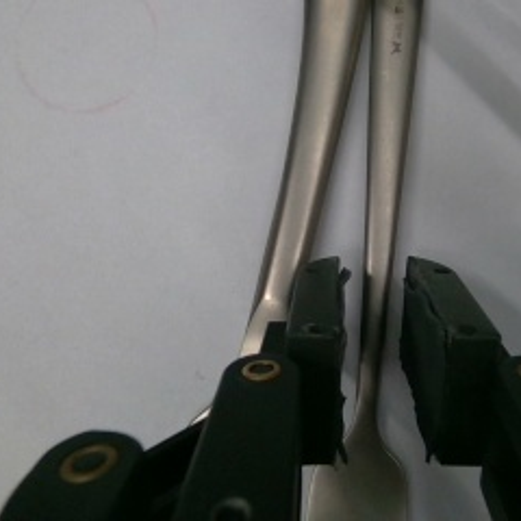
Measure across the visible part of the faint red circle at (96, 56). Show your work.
Real size: about 3.6 cm
Opposite edges: (18, 56), (148, 56)
Apparent size = 148 - 18 = 130 px
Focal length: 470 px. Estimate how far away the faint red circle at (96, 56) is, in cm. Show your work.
Distance = focal length * real size / apparent size = 470 * 3.6 / 130 = 13.0 cm
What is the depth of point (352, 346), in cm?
11.1
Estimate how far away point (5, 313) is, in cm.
11.9
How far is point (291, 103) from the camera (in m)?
0.121
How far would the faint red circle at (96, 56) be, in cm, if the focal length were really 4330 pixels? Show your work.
Distance = focal length * real size / apparent size = 4330 * 3.6 / 130 = 119.9 cm
